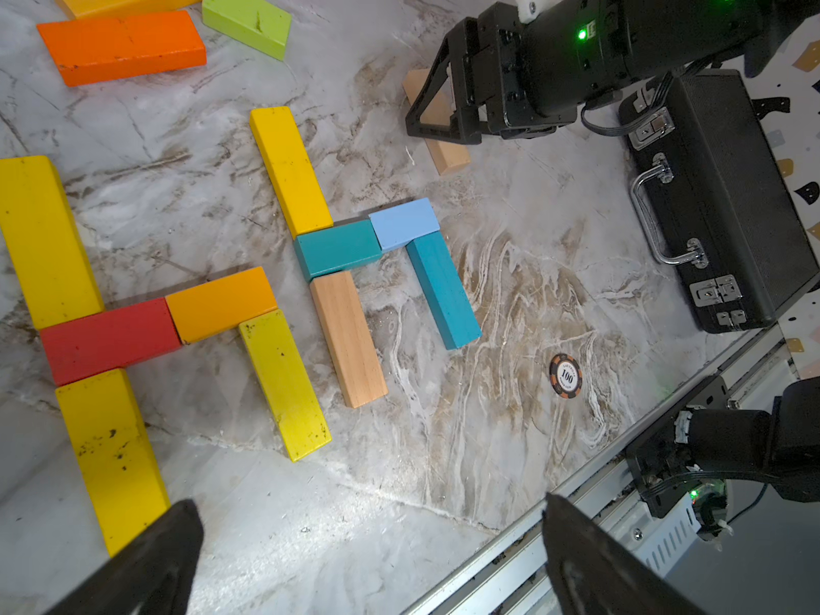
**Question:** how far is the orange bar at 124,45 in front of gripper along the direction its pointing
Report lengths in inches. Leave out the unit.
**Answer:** 8.3

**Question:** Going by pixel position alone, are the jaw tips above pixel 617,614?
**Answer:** yes

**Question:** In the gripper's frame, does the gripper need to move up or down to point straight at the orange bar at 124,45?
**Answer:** up

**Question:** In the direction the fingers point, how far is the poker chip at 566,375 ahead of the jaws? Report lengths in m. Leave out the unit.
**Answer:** 0.212

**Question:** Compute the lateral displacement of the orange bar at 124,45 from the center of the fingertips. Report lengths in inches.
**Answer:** left: 6.2

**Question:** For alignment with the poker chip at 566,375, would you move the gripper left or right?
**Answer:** right

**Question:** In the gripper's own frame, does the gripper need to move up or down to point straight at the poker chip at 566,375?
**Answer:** down

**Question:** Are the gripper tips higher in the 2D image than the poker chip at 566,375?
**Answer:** no

